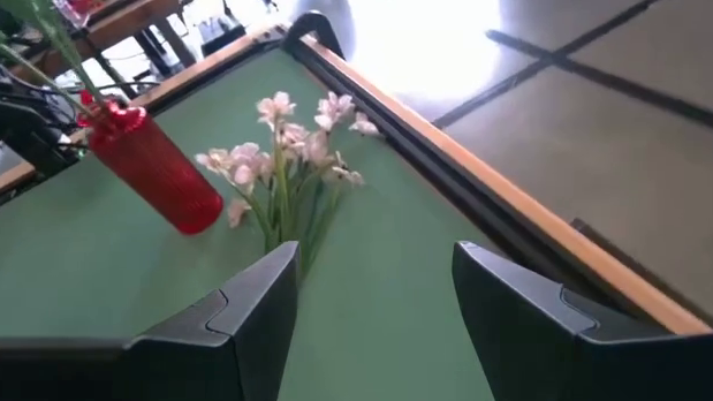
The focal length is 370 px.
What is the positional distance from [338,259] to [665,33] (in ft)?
6.405

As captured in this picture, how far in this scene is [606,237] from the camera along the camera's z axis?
1083 millimetres

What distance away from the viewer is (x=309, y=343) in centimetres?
23.9

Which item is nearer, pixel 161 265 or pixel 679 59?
pixel 161 265

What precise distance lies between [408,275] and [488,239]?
0.188ft

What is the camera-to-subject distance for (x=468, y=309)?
9.6cm

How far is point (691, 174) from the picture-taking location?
113.3 cm

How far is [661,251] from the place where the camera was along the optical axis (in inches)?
40.09

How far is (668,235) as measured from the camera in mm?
1040

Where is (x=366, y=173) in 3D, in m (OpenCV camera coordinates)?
(0.009, -0.023, 0.321)

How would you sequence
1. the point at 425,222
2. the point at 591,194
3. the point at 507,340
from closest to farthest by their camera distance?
1. the point at 507,340
2. the point at 425,222
3. the point at 591,194

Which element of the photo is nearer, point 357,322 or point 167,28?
point 357,322

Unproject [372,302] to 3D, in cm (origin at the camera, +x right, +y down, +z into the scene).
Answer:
(1.0, 6.6, 24.3)

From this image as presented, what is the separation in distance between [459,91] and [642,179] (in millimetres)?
812

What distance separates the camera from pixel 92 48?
3.894 ft

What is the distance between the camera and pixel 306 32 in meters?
0.520

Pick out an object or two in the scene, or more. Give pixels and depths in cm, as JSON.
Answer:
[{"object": "red vase", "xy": [151, 166], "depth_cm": 29.6}, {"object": "loose pale spray", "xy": [290, 154], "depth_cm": 31.4}, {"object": "black rail", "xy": [446, 166], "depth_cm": 29.3}]

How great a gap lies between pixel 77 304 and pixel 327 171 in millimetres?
262
